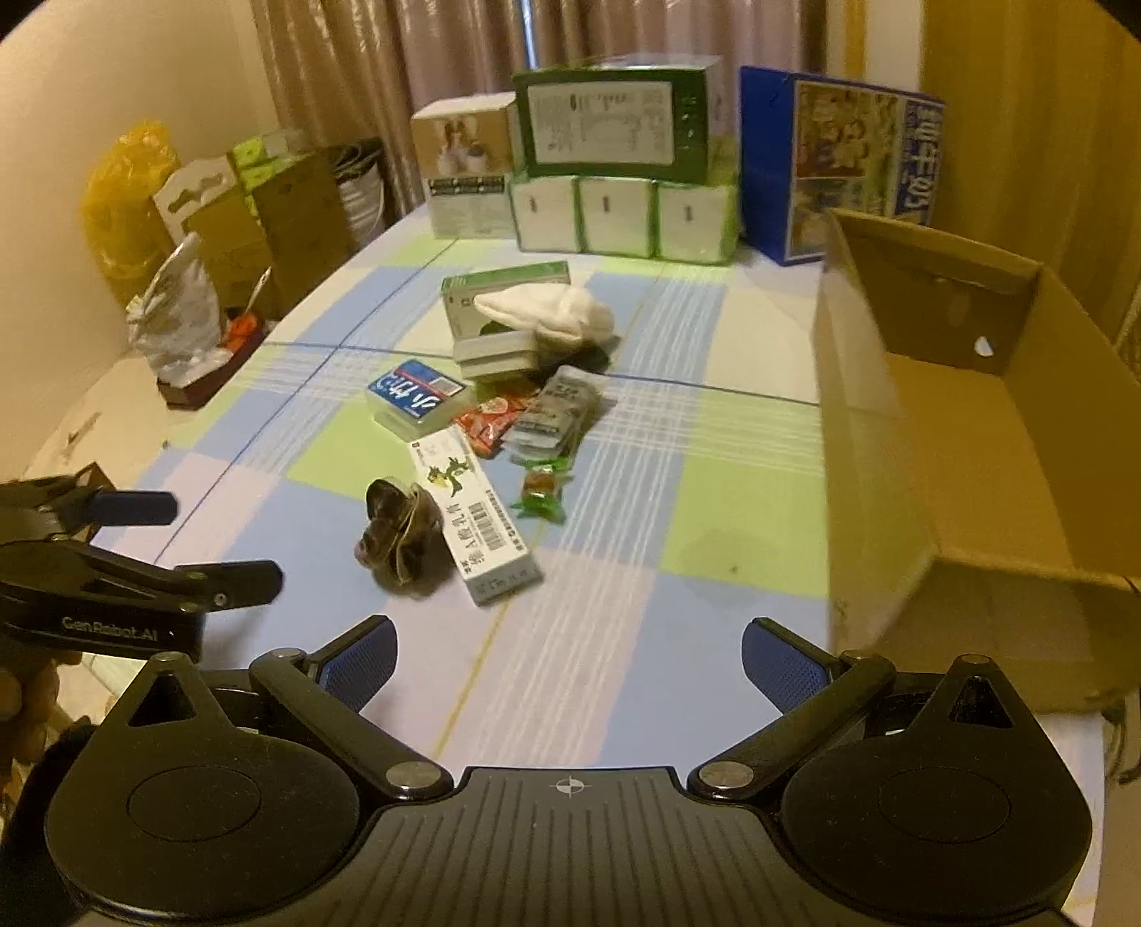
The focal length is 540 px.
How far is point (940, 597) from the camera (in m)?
0.153
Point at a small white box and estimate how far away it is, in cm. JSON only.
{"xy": [493, 558], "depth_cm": 28.5}
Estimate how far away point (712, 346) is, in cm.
44.1
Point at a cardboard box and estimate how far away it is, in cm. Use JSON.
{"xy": [821, 142], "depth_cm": 42.3}
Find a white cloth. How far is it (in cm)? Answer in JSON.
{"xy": [564, 316], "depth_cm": 39.2}
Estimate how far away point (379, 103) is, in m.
1.276
